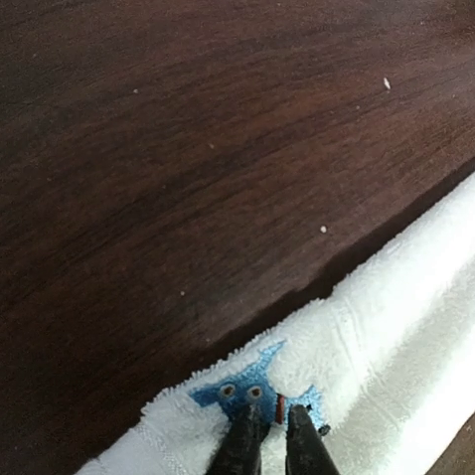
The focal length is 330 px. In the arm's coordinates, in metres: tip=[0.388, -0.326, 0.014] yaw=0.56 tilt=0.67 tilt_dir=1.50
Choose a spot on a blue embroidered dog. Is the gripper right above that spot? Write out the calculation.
Blue embroidered dog: at (245, 388)
Going straight down, the gripper lands at: (267, 416)
Gap right in the image ≈ -0.008 m
Gap up in the image ≈ 0.011 m
Image right, in the arm's axes = (cos(yaw), sin(yaw)) = (cos(0.56), sin(0.56)) = (0.847, 0.531)
Image up, in the arm's axes = (-sin(yaw), cos(yaw)) = (-0.531, 0.847)
Move = gap right * image right + gap up * image up = -0.008 * (0.847, 0.531) + 0.011 * (-0.531, 0.847) = (-0.013, 0.005) m
New position = tip + move = (0.388, -0.326) + (-0.013, 0.005) = (0.375, -0.321) m
Distance to move = sqrt((-0.013)^2 + 0.005^2) = 0.014 m
Lined up (within 0.02 m)? 0.014 < 0.02, so yes
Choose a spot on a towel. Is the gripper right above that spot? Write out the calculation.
Towel: at (394, 360)
Going straight down, the gripper lands at: (267, 416)
Gap right in the image ≈ 0.053 m
Gap up in the image ≈ 0.011 m
Image right, in the arm's axes = (cos(yaw), sin(yaw)) = (cos(0.56), sin(0.56)) = (0.847, 0.531)
Image up, in the arm's axes = (-sin(yaw), cos(yaw)) = (-0.531, 0.847)
Move = gap right * image right + gap up * image up = 0.053 * (0.847, 0.531) + 0.011 * (-0.531, 0.847) = (0.039, 0.037) m
New position = tip + move = (0.388, -0.326) + (0.039, 0.037) = (0.427, -0.289) m
Distance to move = sqrt(0.039^2 + 0.037^2) = 0.054 m
Lined up (within 0.02 m)? 0.054 >= 0.02, so no
